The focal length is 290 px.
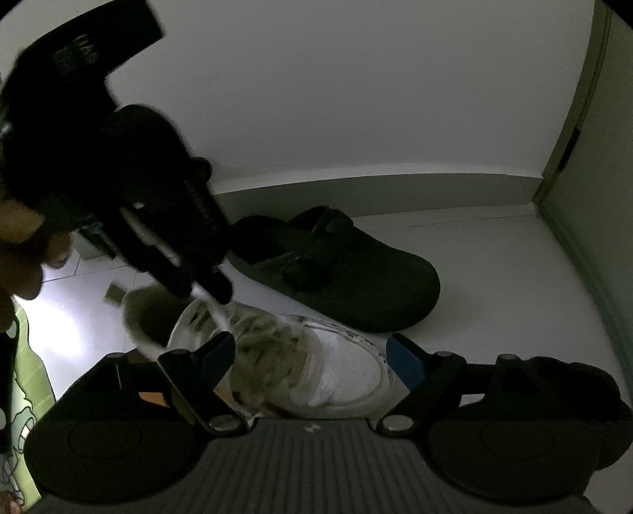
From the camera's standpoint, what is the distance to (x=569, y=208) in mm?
447

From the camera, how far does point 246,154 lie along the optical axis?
35.2cm

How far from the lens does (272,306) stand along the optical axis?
0.37 m

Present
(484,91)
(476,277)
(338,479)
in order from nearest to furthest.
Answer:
(338,479) → (484,91) → (476,277)

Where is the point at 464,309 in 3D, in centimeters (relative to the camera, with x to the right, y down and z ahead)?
(21.2, 6.0, 39.3)

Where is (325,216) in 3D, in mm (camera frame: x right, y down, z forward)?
(6, -65, 360)

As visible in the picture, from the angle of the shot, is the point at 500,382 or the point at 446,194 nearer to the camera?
the point at 500,382

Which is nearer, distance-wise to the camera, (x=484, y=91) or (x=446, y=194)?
(x=484, y=91)

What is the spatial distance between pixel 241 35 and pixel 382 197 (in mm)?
302

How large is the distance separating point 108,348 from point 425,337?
0.43 meters

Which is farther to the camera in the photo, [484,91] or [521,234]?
[521,234]

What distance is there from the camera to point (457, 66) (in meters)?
0.29

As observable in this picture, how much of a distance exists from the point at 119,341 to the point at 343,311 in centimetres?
30.5

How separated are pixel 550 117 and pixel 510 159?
4.91 inches

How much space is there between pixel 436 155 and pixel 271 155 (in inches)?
9.63

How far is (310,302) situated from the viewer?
337 mm

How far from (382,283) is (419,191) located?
0.19 m

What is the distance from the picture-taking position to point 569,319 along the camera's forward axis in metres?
0.37

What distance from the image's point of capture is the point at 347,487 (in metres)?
0.04

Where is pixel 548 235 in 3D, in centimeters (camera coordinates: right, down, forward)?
(48.8, -7.1, 49.0)

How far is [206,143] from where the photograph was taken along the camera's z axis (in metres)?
0.33

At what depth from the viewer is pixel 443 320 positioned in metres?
0.38

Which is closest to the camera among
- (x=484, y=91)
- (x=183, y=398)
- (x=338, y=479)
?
(x=338, y=479)
